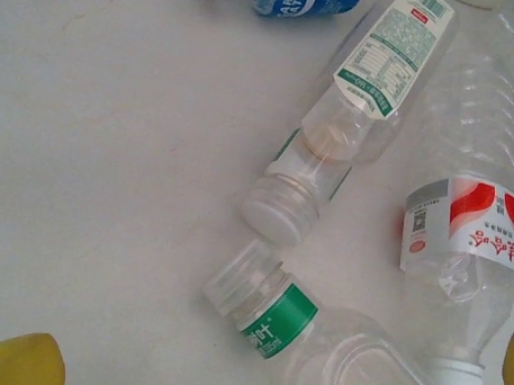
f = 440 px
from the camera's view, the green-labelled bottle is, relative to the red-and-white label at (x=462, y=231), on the left.
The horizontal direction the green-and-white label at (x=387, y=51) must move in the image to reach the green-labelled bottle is left.
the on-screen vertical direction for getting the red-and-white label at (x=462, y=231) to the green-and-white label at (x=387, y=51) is up
